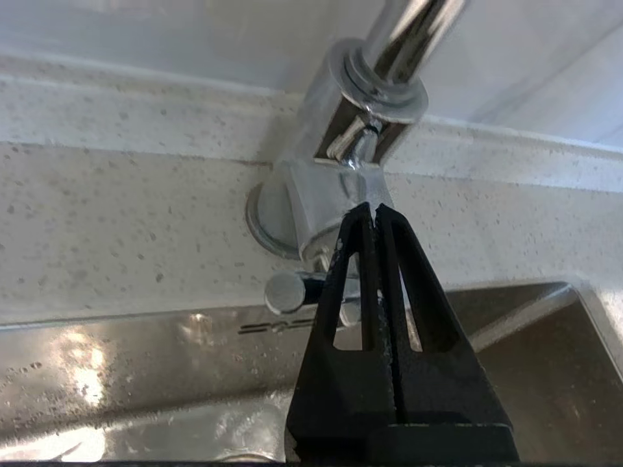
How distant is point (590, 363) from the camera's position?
1.090 feet

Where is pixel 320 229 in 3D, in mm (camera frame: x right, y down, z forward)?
(4, -2, 175)

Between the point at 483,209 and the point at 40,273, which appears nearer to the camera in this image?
the point at 40,273

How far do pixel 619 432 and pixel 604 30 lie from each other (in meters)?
0.291

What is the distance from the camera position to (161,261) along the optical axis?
21.5 centimetres

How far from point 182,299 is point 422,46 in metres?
0.154

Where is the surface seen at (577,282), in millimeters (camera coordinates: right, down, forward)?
(235, 43, 359)

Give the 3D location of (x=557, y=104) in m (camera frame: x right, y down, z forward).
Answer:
(0.184, -0.097, 0.307)

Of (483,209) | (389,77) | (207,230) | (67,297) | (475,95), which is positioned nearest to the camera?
(389,77)

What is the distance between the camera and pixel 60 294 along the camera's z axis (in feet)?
0.624

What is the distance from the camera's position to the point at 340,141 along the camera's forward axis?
17.8 cm

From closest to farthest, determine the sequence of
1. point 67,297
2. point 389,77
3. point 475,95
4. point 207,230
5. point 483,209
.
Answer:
point 389,77
point 67,297
point 207,230
point 475,95
point 483,209

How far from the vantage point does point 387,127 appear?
170 millimetres

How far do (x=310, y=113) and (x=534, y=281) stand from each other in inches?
10.12

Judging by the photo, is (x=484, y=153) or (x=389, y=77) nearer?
(x=389, y=77)

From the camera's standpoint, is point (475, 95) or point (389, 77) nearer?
point (389, 77)

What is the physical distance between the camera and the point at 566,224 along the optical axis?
0.394m

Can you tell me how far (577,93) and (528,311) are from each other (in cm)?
18.5

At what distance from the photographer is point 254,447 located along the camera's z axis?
1.212ft

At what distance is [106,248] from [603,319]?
0.379m

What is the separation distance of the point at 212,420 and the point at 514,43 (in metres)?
0.361

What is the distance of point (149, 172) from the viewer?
245mm

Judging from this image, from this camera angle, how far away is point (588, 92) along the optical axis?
0.301m
